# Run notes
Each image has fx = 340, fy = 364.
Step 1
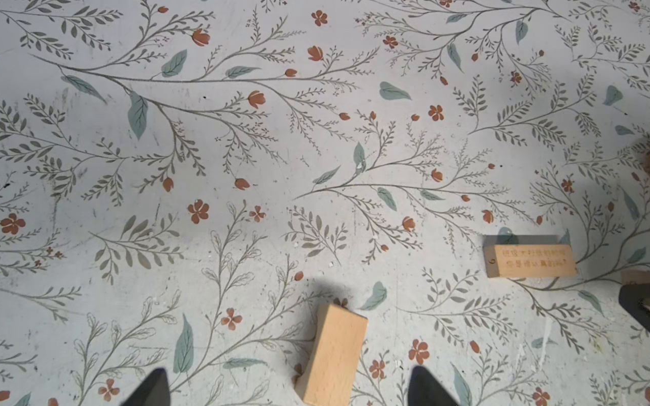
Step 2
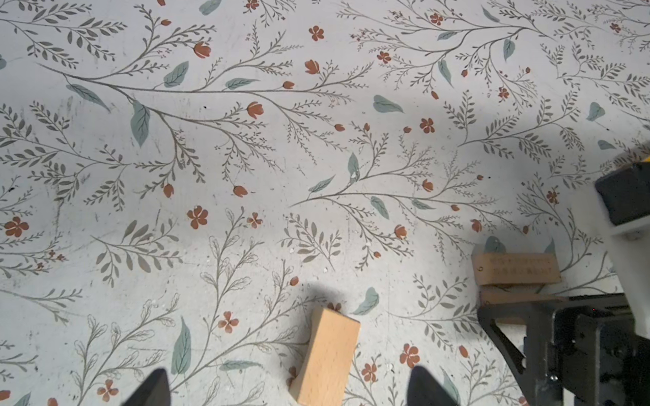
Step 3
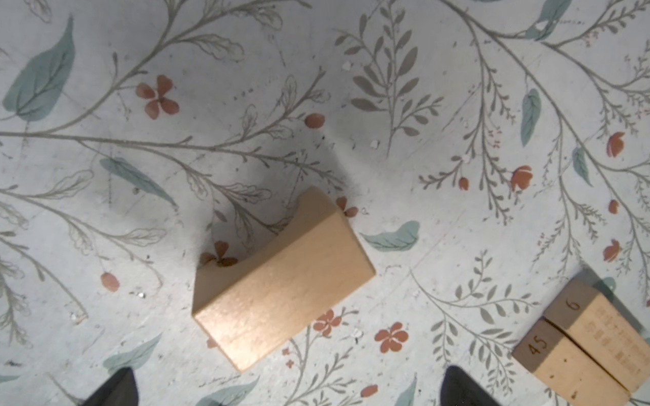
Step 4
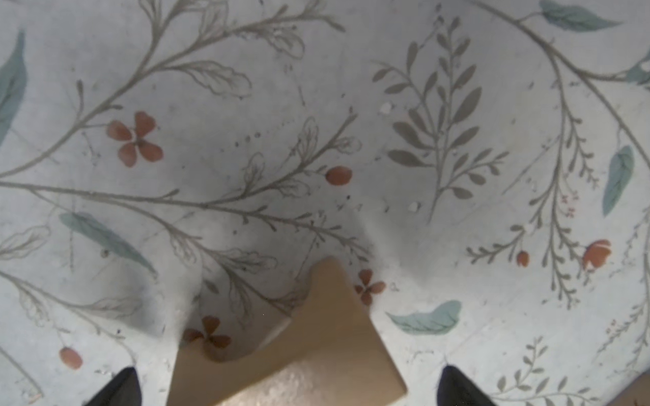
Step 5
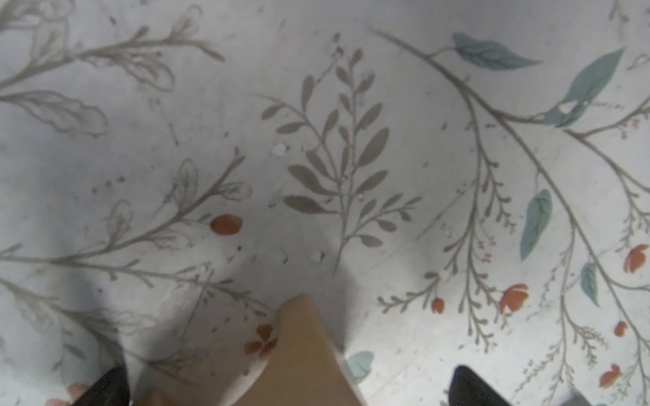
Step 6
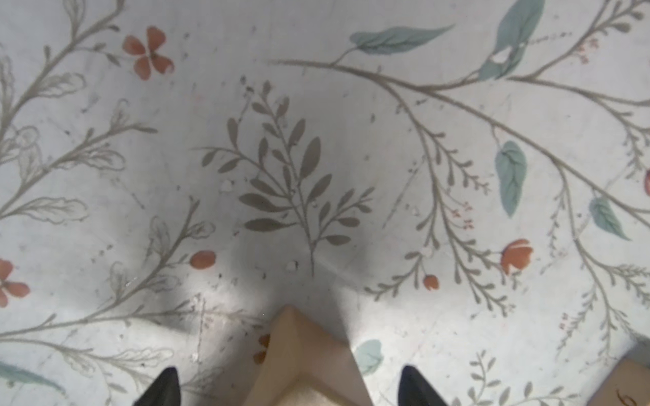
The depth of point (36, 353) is 9.8 cm.
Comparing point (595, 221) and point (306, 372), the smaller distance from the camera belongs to point (306, 372).
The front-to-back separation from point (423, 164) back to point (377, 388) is 2.1 cm.
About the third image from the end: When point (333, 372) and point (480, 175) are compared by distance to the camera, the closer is point (333, 372).
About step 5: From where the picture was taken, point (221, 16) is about 7.1 cm away.
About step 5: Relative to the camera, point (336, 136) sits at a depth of 8.9 cm.
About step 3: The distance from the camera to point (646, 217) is 20.5 cm.
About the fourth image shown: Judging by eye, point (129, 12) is 7.8 cm from the camera.
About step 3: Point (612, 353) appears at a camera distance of 20.4 cm.
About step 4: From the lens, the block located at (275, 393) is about 8.7 cm away.
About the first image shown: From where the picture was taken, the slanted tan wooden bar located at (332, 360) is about 23.1 cm away.
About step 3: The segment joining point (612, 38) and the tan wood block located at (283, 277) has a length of 17.6 cm.
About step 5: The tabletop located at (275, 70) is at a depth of 7.9 cm.
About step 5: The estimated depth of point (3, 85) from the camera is 6.2 cm.
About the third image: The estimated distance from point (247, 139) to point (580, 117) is 15.5 cm.
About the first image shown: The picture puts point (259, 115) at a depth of 29.1 cm.
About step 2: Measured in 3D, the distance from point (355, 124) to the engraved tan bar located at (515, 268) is 18.4 cm.
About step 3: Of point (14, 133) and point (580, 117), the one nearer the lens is point (14, 133).
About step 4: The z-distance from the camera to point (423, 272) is 12.3 cm.
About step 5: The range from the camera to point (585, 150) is 11.7 cm.
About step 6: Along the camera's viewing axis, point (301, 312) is 11.4 cm out.
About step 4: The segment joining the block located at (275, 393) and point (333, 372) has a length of 1.5 cm.
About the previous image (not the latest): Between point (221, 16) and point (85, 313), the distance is 7.7 cm.
